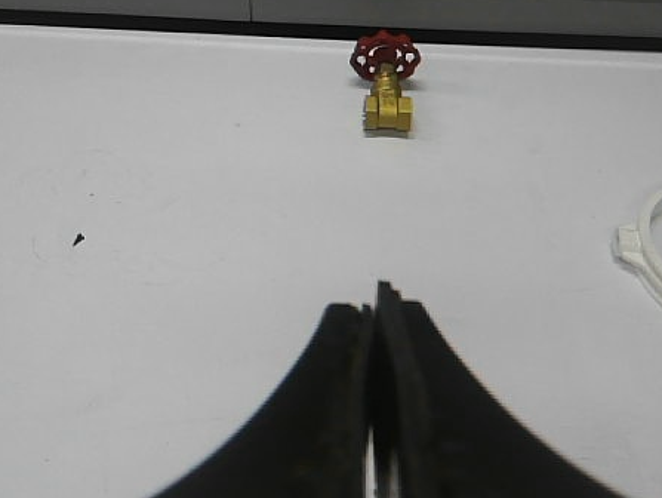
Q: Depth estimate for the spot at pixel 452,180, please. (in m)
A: It's about 0.480 meters away.
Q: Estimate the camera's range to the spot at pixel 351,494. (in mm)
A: Looks like 72 millimeters.
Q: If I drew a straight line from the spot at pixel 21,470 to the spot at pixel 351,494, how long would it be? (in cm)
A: Best guess: 31.7 centimeters.
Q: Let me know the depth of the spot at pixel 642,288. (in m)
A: The camera is 0.423 meters from the spot at pixel 642,288.
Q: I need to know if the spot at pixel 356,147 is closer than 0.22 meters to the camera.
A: No.
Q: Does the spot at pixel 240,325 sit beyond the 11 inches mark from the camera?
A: Yes.
